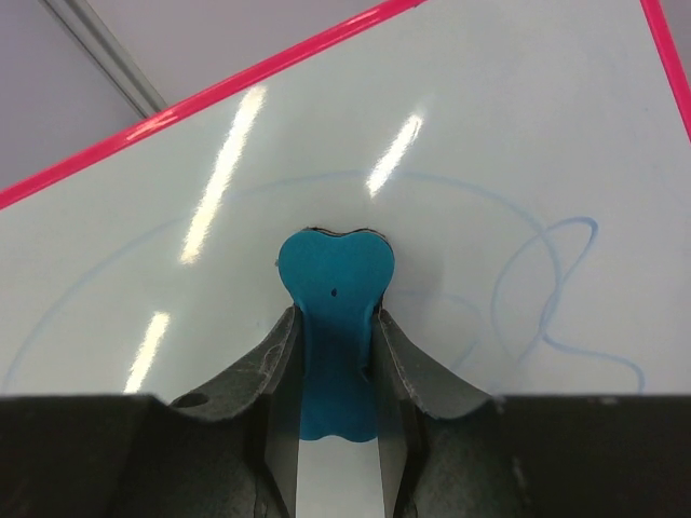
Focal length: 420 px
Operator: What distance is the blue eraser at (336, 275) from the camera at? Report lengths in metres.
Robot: 0.131
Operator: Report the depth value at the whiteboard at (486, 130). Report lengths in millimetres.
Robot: 150
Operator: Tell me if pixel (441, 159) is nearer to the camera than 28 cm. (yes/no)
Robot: yes
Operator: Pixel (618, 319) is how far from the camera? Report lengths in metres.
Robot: 0.149
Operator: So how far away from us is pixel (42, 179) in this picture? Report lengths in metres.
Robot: 0.146
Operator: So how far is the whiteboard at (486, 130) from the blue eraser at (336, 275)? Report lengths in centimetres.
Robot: 7.6
